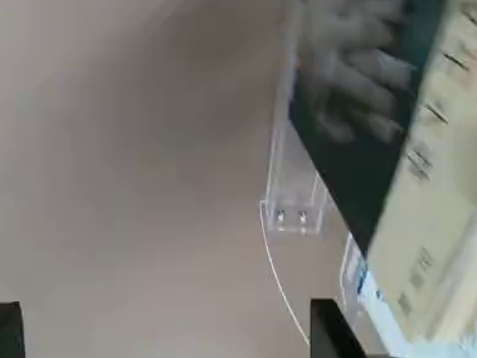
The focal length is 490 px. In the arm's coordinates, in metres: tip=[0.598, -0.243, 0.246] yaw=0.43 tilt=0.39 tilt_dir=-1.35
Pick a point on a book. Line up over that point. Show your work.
Book: at (366, 54)
Spot straight below the gripper: (214, 51)
Gap right in the image ≈ 0.083 m
Gap up in the image ≈ 0.038 m
Image right, in the arm's axes = (cos(yaw), sin(yaw)) = (cos(0.43), sin(0.43)) = (0.909, 0.417)
Image up, in the arm's axes = (-sin(yaw), cos(yaw)) = (-0.417, 0.909)
Move = gap right * image right + gap up * image up = 0.083 * (0.909, 0.417) + 0.038 * (-0.417, 0.909) = (0.060, 0.069) m
Target = tip + move = (0.598, -0.243) + (0.060, 0.069) = (0.658, -0.174) m
Length of the move = sqrt(0.060^2 + 0.069^2) = 0.091 m
Lined up already (within 0.02 m)? 0.091 >= 0.02, so no
